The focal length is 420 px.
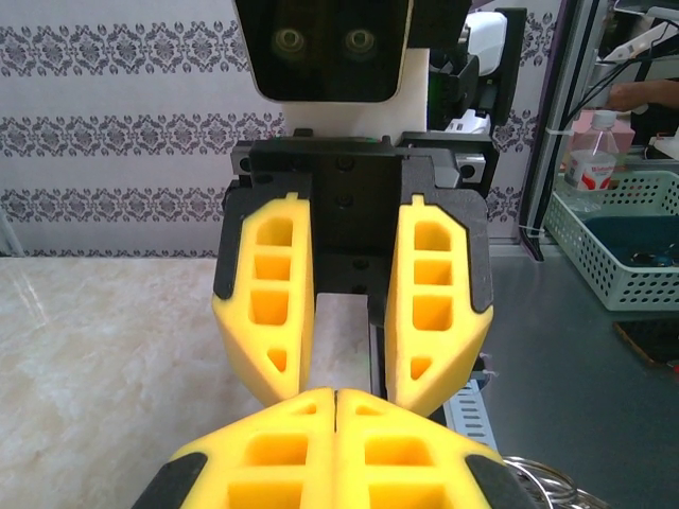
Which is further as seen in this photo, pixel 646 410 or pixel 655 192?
pixel 655 192

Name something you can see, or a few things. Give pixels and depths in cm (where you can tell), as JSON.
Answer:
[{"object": "white basket", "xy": [626, 256]}, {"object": "bottle", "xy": [594, 159], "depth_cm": 67.1}]

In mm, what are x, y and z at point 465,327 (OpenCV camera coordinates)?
(35, 18, 109)

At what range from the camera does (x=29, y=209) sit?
805 mm

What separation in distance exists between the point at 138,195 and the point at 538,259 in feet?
2.397

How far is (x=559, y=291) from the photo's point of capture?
0.648 metres

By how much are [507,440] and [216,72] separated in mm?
643

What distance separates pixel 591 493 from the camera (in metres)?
0.392

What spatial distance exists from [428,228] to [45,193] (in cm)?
88.1

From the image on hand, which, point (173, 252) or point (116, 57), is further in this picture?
point (173, 252)

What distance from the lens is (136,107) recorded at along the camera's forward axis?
0.686 meters

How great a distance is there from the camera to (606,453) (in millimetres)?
425

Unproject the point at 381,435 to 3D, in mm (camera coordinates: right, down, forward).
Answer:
(9, 31, 72)

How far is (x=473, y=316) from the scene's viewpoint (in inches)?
4.35

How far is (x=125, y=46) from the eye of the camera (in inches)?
25.00

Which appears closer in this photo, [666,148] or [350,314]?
[350,314]

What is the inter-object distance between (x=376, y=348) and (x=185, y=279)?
0.350 metres

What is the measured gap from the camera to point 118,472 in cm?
42.4
